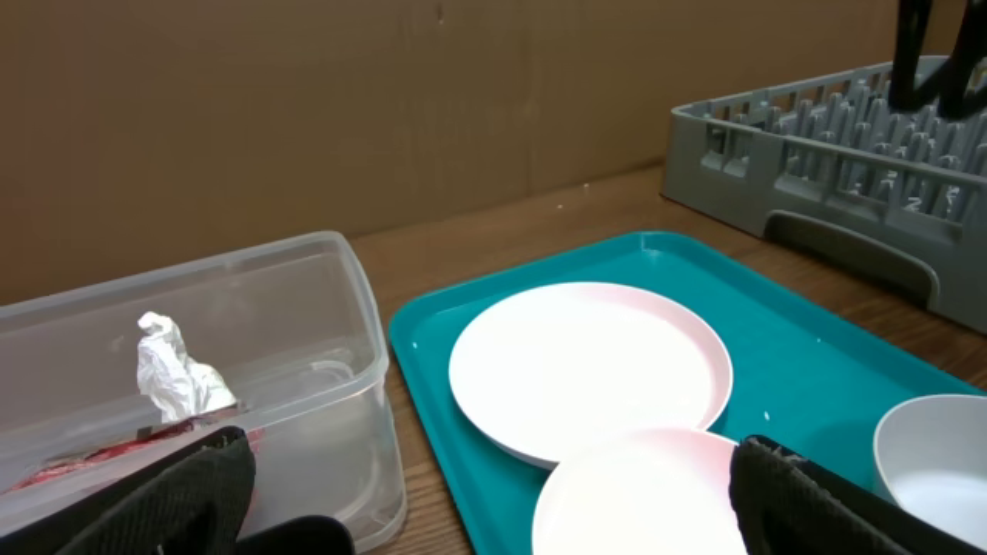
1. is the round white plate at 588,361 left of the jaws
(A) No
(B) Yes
A
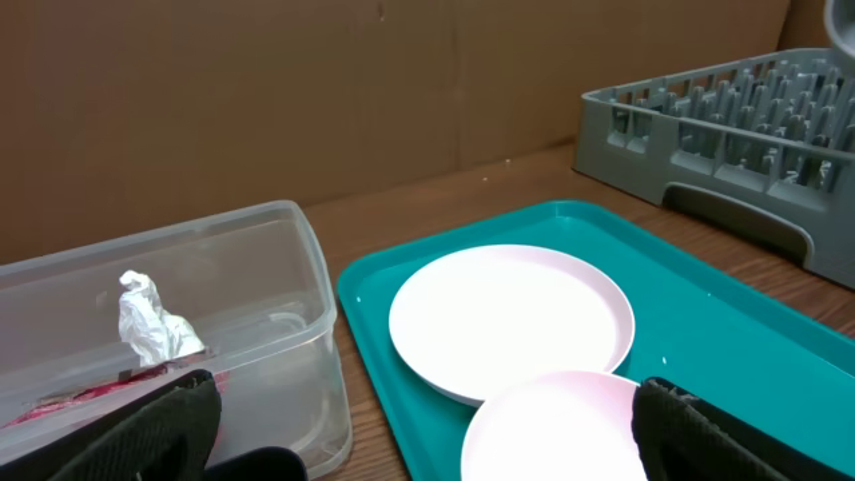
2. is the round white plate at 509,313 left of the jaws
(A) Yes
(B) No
B
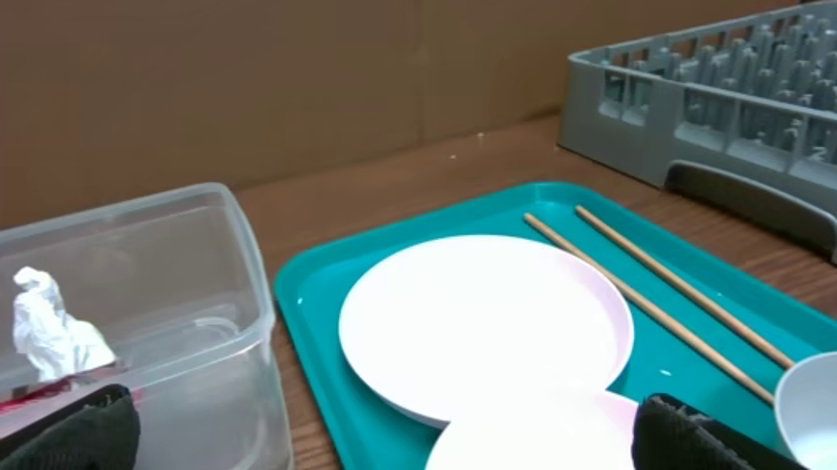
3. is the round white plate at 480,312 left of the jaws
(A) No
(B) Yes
A
